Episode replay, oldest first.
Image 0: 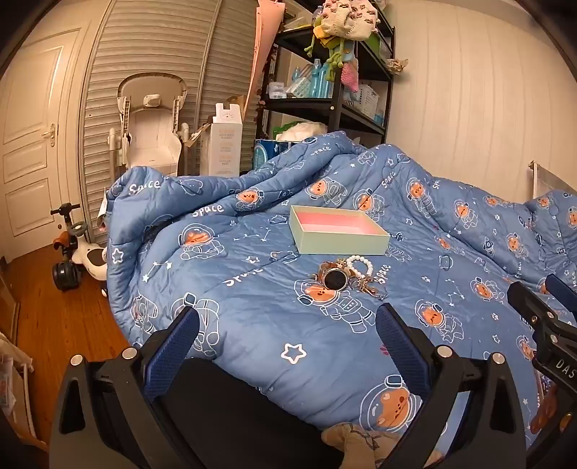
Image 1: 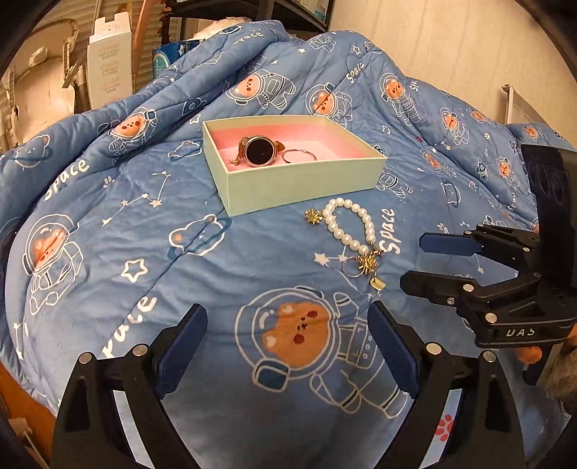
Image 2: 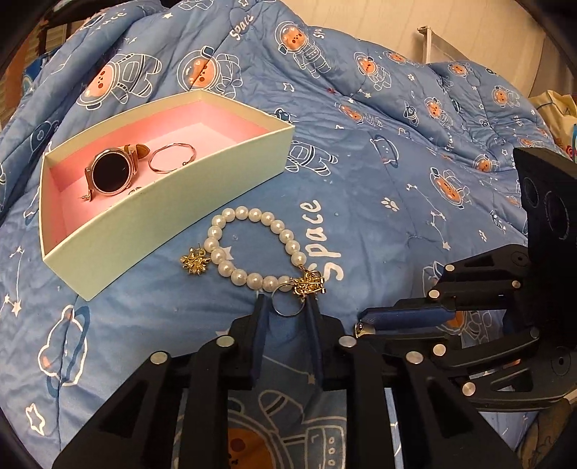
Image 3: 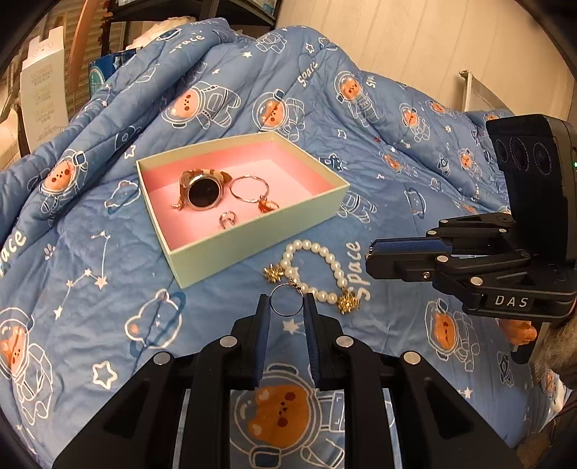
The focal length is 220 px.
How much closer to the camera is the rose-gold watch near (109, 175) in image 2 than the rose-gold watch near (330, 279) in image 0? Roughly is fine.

0.20 m

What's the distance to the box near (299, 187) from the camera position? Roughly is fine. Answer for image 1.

0.22 m

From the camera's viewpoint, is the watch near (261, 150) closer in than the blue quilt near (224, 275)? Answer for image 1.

No

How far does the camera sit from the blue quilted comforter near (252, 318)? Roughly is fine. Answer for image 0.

0.25 m

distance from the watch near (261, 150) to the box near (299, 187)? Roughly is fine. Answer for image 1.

0.08 m

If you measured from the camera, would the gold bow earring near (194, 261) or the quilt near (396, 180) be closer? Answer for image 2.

The gold bow earring

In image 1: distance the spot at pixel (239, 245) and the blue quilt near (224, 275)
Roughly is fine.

0.03 m

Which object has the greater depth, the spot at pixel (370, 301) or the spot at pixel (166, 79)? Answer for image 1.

The spot at pixel (166, 79)

